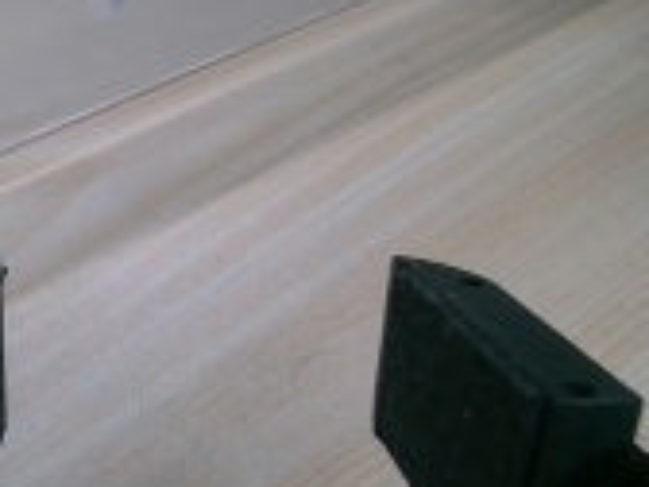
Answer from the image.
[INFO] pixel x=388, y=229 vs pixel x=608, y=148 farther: pixel x=608, y=148
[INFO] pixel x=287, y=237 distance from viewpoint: 17.5 centimeters
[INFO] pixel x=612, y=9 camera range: 25.4 centimeters
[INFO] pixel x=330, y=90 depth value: 20.5 centimeters
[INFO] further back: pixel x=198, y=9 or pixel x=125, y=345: pixel x=198, y=9
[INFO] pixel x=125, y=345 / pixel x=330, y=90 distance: 8.6 centimeters
